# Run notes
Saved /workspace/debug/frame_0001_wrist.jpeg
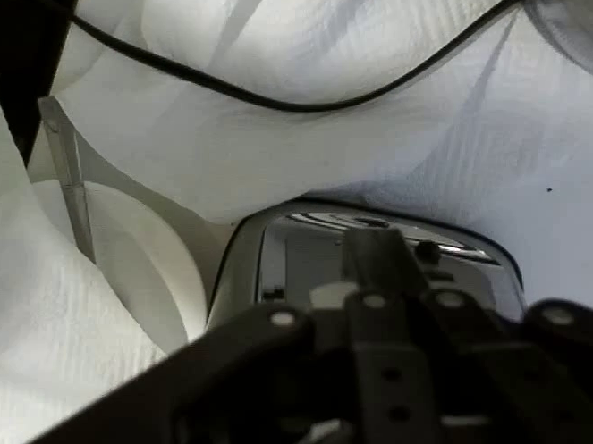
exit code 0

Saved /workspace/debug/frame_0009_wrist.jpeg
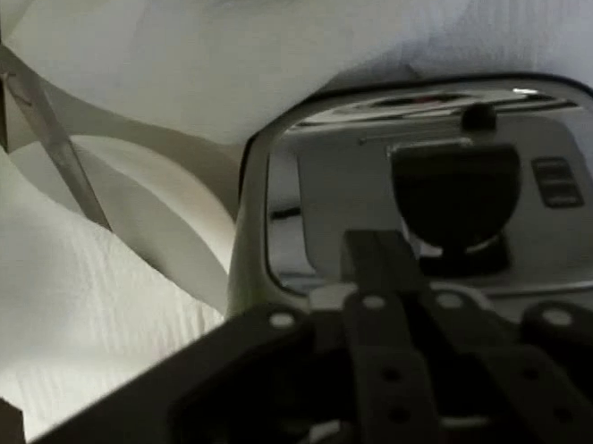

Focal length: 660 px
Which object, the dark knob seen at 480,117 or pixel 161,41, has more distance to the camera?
It's pixel 161,41.
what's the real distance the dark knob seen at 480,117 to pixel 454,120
1 cm or so.
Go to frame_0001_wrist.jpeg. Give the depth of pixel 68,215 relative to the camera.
Somewhere near 41 cm.
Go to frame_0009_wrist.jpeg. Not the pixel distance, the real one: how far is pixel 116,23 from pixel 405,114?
About 14 cm, straight-line.
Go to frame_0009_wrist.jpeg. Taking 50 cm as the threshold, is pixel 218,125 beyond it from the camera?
Nope.
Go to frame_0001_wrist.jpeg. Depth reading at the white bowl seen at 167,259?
About 42 cm from the camera.
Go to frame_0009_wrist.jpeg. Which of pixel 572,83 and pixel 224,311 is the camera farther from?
That's pixel 224,311.
